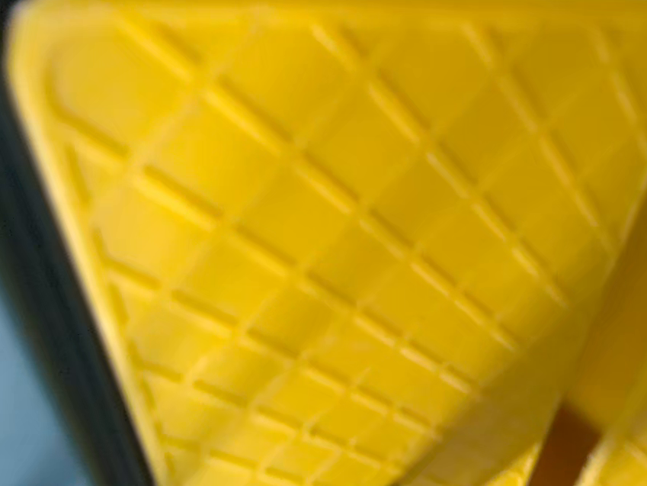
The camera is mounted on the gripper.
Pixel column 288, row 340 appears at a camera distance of 6.4 centimetres.
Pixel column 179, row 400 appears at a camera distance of 6.5 centimetres.
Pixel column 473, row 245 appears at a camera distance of 6.3 centimetres.
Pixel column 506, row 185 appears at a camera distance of 5.9 centimetres.
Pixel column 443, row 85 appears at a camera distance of 5.1 centimetres.
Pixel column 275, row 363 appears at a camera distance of 6.6 centimetres.
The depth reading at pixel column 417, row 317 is 6.7 centimetres.
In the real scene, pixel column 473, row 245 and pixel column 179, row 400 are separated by 4.1 centimetres, point to point.
